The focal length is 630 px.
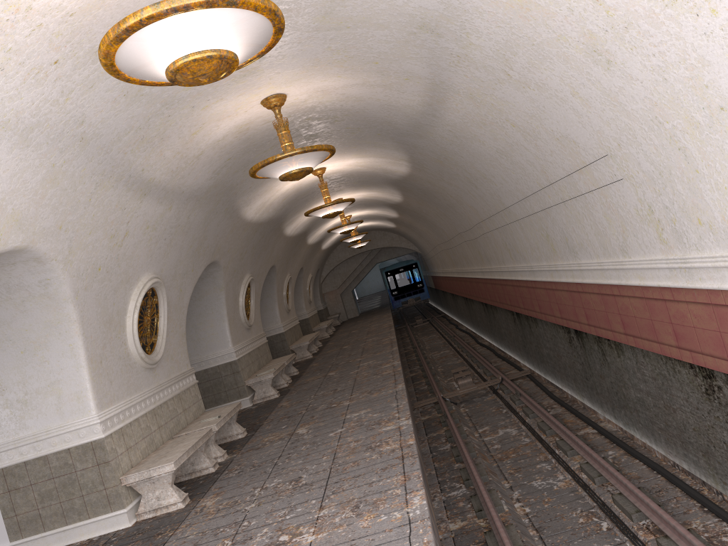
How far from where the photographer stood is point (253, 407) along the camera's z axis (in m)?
12.4

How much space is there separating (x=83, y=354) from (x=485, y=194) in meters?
6.37

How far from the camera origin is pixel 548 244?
8443 mm

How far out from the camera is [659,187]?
4757 millimetres

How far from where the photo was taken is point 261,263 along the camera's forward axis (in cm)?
1545

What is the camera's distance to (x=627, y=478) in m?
6.59

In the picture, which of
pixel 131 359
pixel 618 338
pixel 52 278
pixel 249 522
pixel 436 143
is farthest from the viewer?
pixel 436 143

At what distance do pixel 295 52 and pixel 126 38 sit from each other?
3.00 m

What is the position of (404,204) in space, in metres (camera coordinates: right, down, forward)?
(1.13, -1.93, 17.73)

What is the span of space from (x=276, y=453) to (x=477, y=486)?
2.50 meters

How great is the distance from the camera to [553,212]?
24.8ft

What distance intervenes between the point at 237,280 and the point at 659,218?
970 cm

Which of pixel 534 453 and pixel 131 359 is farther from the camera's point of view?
pixel 534 453

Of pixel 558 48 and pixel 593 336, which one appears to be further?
pixel 593 336

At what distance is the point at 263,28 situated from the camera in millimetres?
3392

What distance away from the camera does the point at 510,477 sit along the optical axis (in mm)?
7916

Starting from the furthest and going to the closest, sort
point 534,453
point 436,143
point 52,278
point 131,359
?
point 436,143 → point 534,453 → point 131,359 → point 52,278

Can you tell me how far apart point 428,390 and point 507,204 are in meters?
5.99

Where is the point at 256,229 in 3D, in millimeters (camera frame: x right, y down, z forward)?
(-2234, -907, 13077)

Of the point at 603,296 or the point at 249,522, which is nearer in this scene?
the point at 249,522

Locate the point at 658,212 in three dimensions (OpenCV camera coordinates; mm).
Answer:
(2322, -473, 4968)

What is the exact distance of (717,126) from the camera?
3.69m

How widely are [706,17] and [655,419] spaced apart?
192 inches
